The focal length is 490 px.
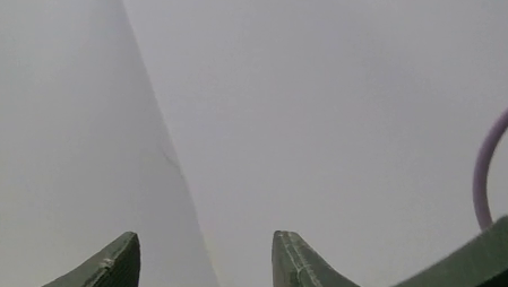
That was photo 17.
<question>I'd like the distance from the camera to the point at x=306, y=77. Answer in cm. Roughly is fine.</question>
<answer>The distance from the camera to the point at x=306, y=77 comes out to 85 cm.</answer>
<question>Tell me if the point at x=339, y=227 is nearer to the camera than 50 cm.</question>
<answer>No</answer>
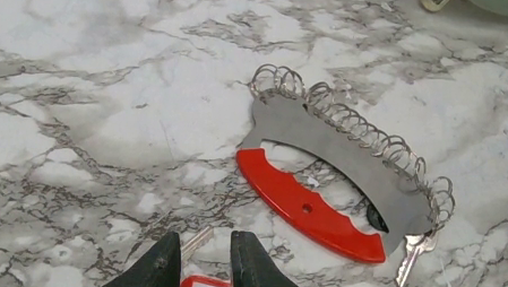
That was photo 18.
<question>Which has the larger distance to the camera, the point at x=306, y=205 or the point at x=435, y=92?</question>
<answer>When the point at x=306, y=205 and the point at x=435, y=92 are compared by camera distance, the farther is the point at x=435, y=92.</answer>
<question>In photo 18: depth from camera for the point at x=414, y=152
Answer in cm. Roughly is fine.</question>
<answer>The point at x=414, y=152 has a depth from the camera of 37 cm.</answer>
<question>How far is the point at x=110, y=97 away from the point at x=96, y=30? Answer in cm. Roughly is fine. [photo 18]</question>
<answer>Taking depth into account, the point at x=110, y=97 and the point at x=96, y=30 are 6 cm apart.</answer>
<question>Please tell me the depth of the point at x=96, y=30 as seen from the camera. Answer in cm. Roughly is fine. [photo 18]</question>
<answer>The distance between the lens and the point at x=96, y=30 is 36 cm.</answer>
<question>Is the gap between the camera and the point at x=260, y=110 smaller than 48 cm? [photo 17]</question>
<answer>No</answer>
